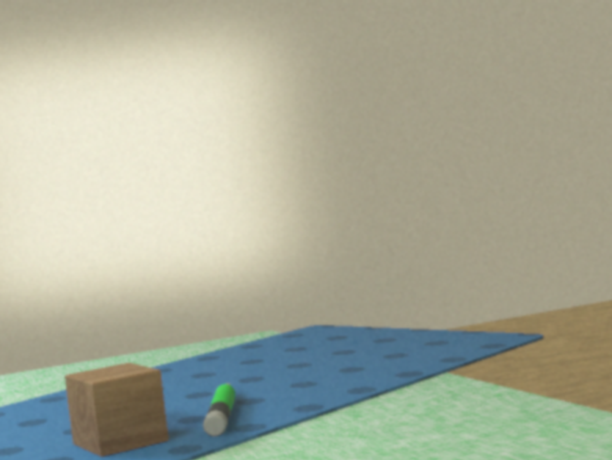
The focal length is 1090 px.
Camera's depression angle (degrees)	4
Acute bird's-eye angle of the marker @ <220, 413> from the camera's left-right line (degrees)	90
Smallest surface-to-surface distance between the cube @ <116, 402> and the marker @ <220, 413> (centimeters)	2.2
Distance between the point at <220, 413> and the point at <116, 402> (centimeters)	6.5
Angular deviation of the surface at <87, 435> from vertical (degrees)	0
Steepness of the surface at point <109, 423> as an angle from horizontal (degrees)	90
